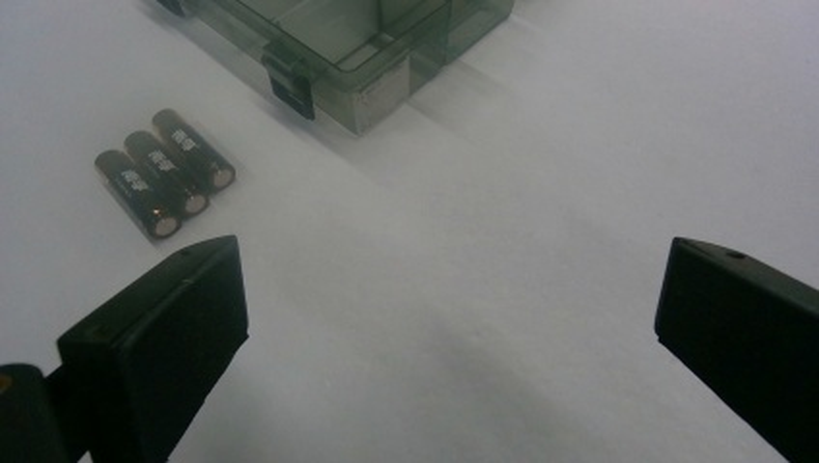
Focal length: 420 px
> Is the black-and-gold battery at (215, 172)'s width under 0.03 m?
Yes
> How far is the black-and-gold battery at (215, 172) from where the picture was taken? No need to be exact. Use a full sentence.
The camera's distance to the black-and-gold battery at (215, 172) comes out to 0.18 m.
